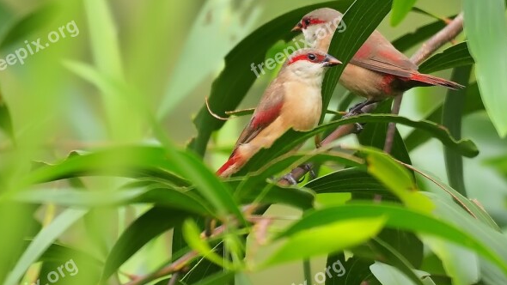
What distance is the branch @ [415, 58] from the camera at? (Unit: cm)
86.1 cm

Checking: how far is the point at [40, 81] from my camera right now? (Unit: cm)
40.4 cm

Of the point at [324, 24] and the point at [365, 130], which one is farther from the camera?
the point at [324, 24]

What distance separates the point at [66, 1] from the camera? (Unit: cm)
40.4 cm

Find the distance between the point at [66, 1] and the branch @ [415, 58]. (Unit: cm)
48.1 cm

